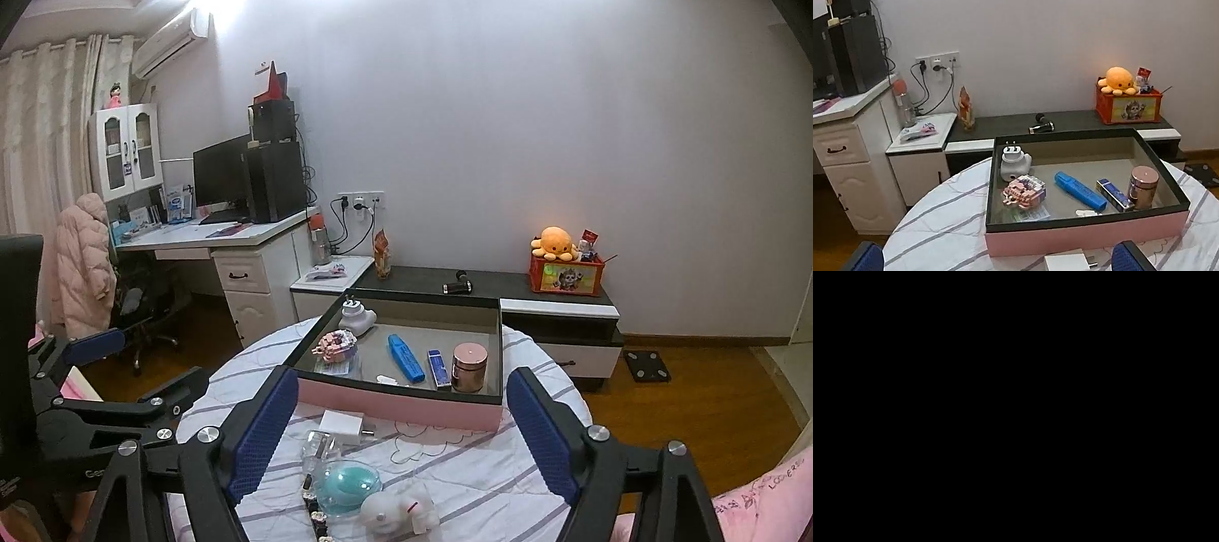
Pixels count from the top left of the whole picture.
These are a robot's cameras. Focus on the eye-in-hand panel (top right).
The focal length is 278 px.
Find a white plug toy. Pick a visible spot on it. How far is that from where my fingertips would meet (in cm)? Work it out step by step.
Where the fingertips would meet: at (994, 235), depth ~ 13.1 cm
White plug toy: at (1016, 164), depth ~ 46.6 cm
Ahead = object depth - fingertip depth = 46.6 - 13.1 = 33.5 cm
Right of the fingertips ~ 3.5 cm
Down from the fingertips ~ -3.2 cm
Distance = sqrt(ahead**2 + right**2 + down**2) = sqrt(33.5**2 + 3.5**2 + (-3.2)**2) = 33.8 cm
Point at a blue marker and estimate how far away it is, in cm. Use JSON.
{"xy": [1081, 189], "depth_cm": 42.1}
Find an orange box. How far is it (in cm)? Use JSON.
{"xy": [1130, 101], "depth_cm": 124.1}
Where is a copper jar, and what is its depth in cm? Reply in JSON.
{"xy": [1142, 188], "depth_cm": 36.0}
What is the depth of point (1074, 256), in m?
0.315
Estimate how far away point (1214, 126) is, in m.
1.469
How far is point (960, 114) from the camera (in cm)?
153.5
